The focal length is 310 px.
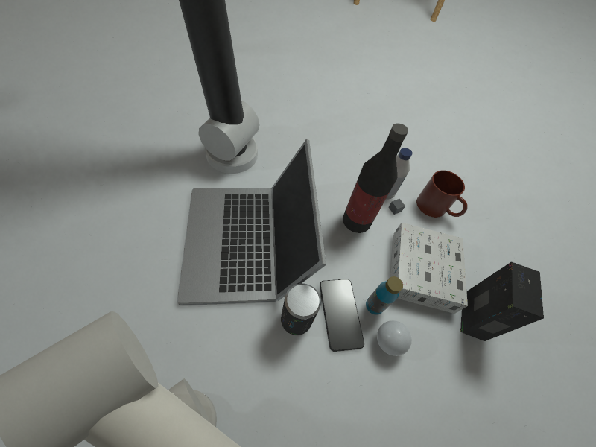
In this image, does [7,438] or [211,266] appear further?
[211,266]

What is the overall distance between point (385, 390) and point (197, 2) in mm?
793

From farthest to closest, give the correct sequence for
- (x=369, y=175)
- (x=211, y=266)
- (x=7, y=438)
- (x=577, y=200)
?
(x=577, y=200) → (x=211, y=266) → (x=369, y=175) → (x=7, y=438)

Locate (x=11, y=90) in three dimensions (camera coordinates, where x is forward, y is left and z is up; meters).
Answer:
(0.949, 0.865, 0.402)

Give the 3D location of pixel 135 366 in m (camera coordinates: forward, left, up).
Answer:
(0.243, 0.125, -0.110)

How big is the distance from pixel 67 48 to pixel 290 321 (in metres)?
1.23

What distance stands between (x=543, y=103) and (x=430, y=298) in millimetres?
1069

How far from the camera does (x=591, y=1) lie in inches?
74.31

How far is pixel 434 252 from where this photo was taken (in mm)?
726

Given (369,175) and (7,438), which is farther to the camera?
(369,175)

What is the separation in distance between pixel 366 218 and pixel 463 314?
0.30m

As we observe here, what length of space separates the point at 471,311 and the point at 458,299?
0.04 m

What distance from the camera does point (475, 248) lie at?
811 millimetres

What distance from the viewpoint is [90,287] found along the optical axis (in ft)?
2.15

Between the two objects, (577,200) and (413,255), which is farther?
(577,200)

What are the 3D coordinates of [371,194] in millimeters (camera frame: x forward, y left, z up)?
(672, -157, 61)

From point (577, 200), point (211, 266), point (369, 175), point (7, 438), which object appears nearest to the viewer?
point (7, 438)

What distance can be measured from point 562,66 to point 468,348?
1.46m

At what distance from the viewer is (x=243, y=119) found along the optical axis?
78.7 centimetres

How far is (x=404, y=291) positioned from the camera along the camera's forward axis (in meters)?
0.68

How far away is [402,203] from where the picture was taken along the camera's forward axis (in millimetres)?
832

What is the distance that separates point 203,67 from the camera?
65.1 centimetres

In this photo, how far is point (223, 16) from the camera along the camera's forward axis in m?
0.59
